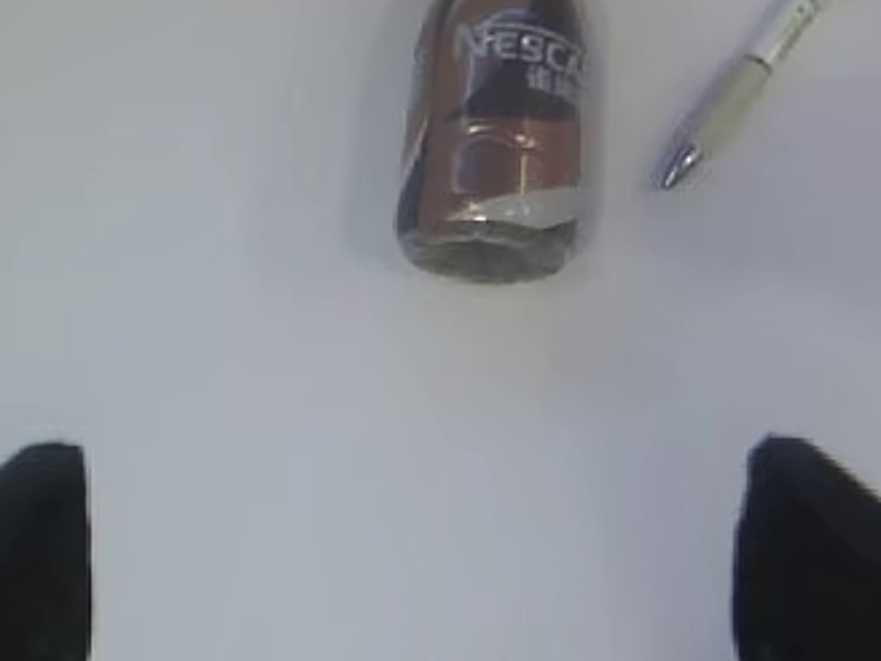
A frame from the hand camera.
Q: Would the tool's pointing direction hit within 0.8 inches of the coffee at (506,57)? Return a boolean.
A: false
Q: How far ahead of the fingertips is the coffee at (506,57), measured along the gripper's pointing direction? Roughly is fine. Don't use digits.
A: twelve inches
